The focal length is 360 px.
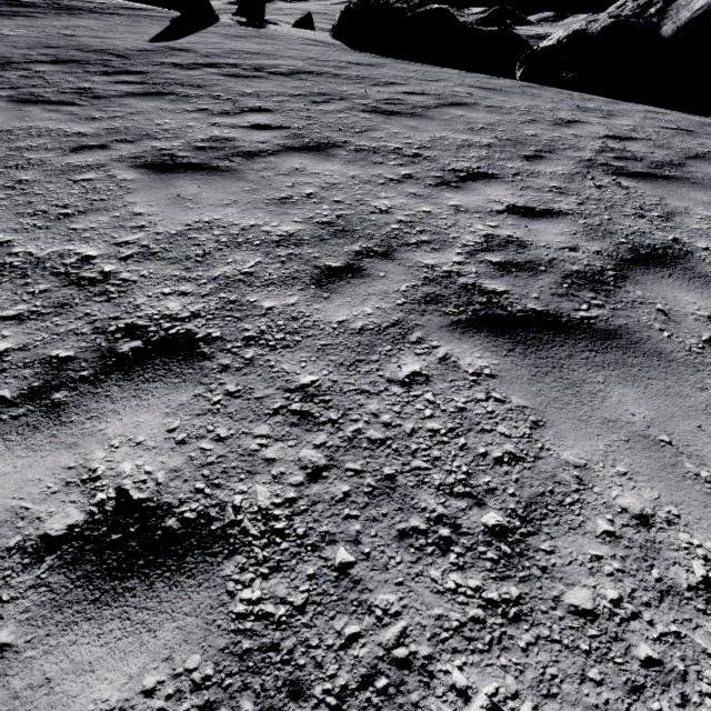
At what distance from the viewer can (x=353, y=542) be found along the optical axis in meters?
1.37

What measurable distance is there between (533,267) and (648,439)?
5.20 ft

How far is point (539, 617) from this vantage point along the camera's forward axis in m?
1.23

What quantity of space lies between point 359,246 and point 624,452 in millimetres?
2270

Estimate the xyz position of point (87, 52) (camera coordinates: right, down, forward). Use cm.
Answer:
(-696, -786, 923)

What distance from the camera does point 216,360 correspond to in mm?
2012

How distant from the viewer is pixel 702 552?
1.40 metres

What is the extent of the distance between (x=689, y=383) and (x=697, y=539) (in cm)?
99

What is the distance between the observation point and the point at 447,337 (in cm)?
223

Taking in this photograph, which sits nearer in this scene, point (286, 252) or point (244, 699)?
point (244, 699)

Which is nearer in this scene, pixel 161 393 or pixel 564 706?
pixel 564 706

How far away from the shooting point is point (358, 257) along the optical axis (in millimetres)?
2863

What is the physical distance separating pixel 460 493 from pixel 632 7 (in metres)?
25.6

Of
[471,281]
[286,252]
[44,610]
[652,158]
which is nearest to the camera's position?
[44,610]

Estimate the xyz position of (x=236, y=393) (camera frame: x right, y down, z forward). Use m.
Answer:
(-0.62, 0.20, 1.85)

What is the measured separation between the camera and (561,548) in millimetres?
1389

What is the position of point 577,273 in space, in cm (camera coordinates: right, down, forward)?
(177, -65, 283)

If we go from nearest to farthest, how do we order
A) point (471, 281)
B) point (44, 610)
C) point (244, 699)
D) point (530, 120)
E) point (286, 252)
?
point (244, 699) → point (44, 610) → point (471, 281) → point (286, 252) → point (530, 120)

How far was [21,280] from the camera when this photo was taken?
246 cm

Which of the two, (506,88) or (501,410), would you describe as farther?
(506,88)

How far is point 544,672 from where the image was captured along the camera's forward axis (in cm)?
113

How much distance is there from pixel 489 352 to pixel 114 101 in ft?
24.9

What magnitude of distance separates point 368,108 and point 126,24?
13132mm
